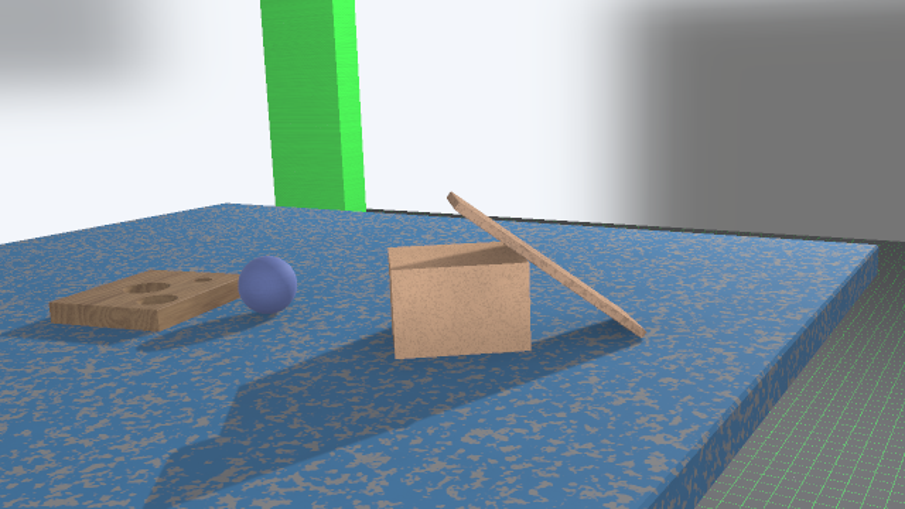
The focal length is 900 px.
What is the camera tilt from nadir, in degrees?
79

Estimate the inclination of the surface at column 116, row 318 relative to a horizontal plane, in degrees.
90

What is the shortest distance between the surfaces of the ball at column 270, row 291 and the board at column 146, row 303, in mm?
29

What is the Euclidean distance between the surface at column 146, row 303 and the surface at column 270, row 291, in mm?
99

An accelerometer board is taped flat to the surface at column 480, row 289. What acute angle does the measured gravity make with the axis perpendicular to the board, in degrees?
90

